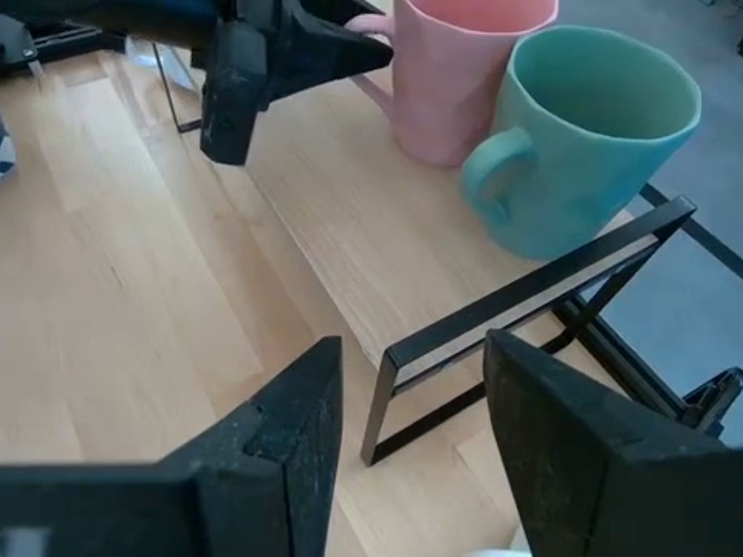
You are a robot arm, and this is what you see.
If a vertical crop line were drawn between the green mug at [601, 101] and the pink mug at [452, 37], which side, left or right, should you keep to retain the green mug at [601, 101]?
Right
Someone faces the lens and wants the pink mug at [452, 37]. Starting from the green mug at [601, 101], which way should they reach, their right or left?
Right
